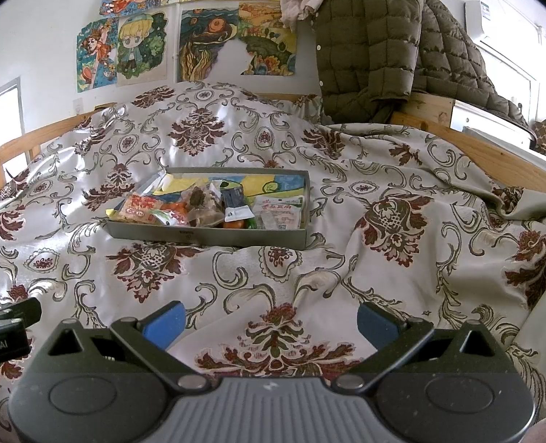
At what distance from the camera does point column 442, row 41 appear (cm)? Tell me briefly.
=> Maybe 58.9 cm.
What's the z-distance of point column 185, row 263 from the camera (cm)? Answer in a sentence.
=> It's 35.4 cm away.
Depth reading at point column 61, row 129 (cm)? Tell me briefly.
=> Roughly 71.7 cm.
